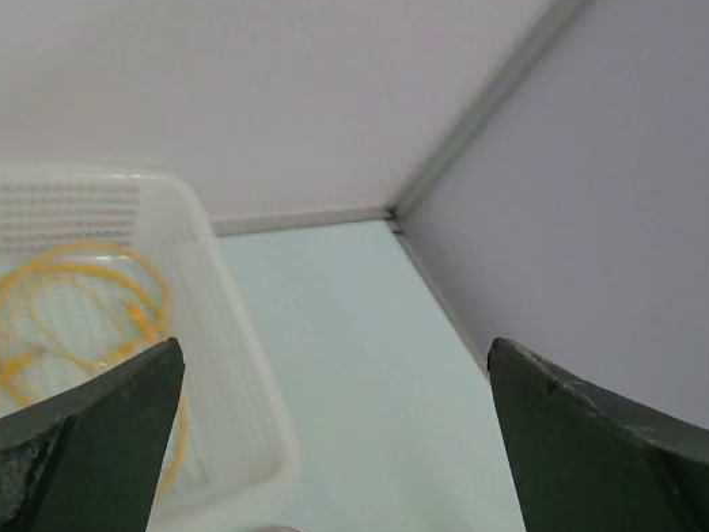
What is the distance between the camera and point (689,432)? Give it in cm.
8.5

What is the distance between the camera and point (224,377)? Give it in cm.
49.3

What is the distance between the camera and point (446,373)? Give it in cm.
72.8

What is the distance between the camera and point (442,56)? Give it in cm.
67.0

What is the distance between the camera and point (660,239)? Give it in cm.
64.8

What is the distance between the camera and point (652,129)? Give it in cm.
64.2

